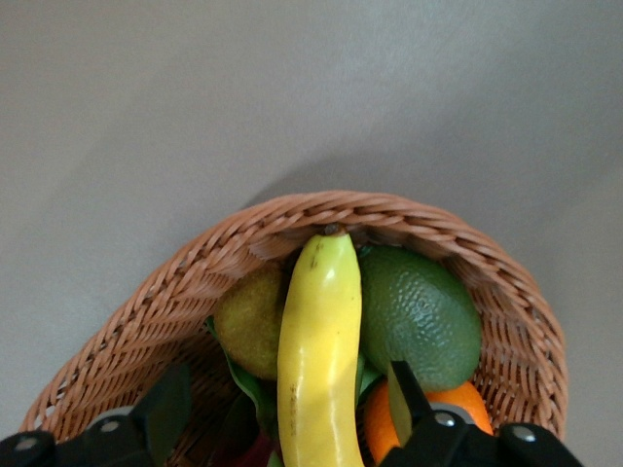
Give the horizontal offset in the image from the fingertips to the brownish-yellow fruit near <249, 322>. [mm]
About 23 mm to the left.
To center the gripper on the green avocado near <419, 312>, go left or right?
Should be right.
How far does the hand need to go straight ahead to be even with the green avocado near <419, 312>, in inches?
I'd say 0.9 in.
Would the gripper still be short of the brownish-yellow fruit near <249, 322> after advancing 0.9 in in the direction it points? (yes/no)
Yes
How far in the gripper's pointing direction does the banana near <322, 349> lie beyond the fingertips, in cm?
Something like 0.8 cm.
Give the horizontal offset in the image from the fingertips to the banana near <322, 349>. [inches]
It's 0.6 in to the right.
